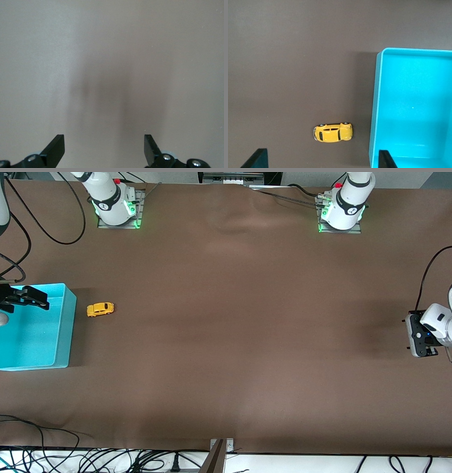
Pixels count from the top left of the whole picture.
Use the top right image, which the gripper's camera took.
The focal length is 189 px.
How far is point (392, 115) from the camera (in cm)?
52.7
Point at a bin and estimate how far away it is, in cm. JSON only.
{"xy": [375, 114], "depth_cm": 44.0}
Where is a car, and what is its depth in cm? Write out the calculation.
Pixel: (333, 132)
Edges: (314, 134), (352, 131)
Span in pixels = sqrt((352 - 314)^2 + (134 - 131)^2) = 38 px
Real span: about 10.8 cm
Distance = focal length * real span / span in pixels = 189 * 10.8 / 38 = 53.7 cm
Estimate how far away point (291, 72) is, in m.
0.51
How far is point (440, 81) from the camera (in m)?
0.51
